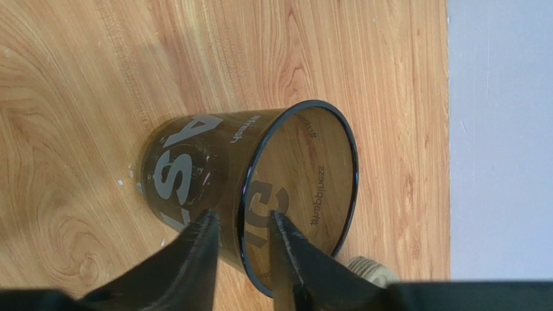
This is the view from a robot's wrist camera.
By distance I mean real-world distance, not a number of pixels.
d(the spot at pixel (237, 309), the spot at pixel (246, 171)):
7 inches
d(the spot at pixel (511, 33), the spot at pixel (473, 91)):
3 inches
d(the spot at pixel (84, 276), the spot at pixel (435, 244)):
23 inches
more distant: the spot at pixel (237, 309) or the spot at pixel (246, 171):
the spot at pixel (237, 309)
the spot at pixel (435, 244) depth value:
26 inches
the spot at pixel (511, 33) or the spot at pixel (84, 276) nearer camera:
the spot at pixel (84, 276)
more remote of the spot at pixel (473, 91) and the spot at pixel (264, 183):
the spot at pixel (473, 91)
